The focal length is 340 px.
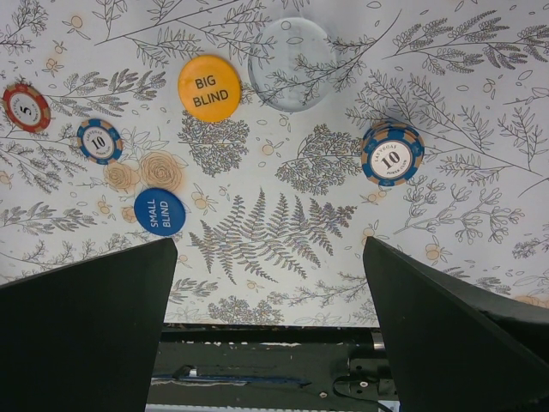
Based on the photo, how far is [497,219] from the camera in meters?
0.277

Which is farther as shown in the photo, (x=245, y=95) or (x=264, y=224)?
(x=264, y=224)

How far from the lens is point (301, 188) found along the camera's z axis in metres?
0.286

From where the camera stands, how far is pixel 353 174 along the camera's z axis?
0.275m

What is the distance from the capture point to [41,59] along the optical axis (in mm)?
264

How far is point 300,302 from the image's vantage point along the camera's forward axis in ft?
1.126

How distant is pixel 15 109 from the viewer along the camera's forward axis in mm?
283

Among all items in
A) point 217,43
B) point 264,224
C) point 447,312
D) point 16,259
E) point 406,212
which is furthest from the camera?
point 16,259

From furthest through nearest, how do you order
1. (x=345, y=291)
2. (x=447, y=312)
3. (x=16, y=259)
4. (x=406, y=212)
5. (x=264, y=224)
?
(x=16, y=259), (x=345, y=291), (x=264, y=224), (x=406, y=212), (x=447, y=312)

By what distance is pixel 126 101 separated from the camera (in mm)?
271

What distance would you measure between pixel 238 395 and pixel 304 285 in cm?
19.2

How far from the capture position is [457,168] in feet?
0.860

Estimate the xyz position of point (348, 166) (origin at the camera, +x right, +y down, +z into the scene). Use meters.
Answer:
(0.061, -0.033, 0.273)

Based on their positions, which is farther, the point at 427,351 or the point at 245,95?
the point at 245,95

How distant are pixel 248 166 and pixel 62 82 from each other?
6.51 inches

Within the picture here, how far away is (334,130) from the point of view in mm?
261

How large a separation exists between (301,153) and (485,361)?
21.8 centimetres

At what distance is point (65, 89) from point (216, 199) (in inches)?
5.98

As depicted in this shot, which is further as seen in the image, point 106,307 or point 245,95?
point 245,95

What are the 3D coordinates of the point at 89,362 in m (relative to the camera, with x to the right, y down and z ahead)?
(-0.049, 0.042, 0.090)

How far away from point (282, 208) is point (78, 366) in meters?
0.223

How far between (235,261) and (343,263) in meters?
0.104

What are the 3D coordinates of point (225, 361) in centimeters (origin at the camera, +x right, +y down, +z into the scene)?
(-5.7, 18.3, 39.7)
